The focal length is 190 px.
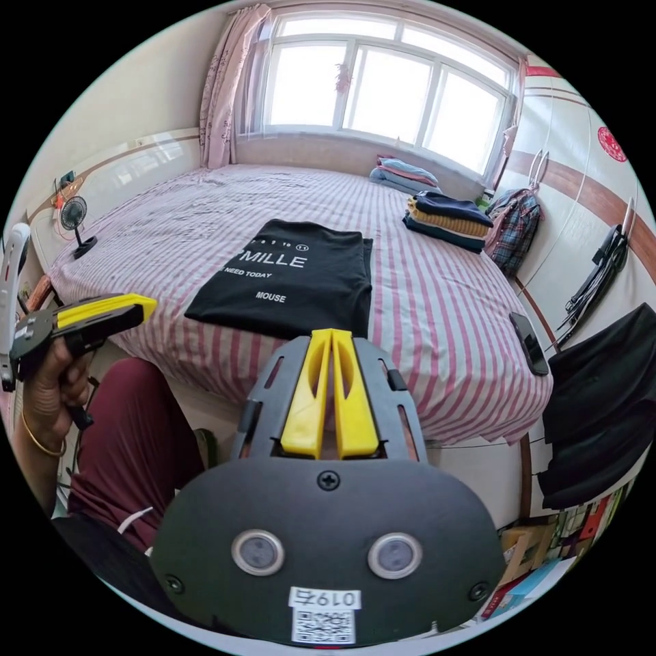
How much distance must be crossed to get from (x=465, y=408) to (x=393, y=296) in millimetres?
301

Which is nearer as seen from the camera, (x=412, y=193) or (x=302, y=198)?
(x=302, y=198)

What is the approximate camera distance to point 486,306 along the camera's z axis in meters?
0.459

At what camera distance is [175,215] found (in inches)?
26.09

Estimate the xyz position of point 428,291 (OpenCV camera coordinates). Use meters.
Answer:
(0.259, -0.109, 0.456)

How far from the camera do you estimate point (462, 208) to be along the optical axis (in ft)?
2.072

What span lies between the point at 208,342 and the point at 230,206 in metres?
0.803

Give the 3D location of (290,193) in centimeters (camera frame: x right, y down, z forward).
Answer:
(-22.1, -79.8, 90.9)

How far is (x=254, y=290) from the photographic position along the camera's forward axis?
1.133ft

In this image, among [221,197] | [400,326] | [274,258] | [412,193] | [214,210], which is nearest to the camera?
[400,326]

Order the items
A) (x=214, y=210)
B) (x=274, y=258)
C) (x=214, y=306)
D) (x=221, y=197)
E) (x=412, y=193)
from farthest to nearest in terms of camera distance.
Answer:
(x=412, y=193) > (x=221, y=197) > (x=214, y=210) > (x=274, y=258) > (x=214, y=306)

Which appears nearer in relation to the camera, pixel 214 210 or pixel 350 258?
pixel 350 258

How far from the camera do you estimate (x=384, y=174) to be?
134.2 centimetres

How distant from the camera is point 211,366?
353 millimetres

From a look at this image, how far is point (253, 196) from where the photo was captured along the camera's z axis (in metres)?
0.853

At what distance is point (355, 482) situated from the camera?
44 mm

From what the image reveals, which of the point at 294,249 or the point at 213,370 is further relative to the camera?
the point at 294,249

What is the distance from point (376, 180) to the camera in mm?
1384

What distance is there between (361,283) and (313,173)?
175.8 centimetres

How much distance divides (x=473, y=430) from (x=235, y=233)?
933 mm

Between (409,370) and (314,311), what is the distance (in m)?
0.200

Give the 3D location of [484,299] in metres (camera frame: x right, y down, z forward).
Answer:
(0.487, -0.105, 0.478)

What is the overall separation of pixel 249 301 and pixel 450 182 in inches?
99.62
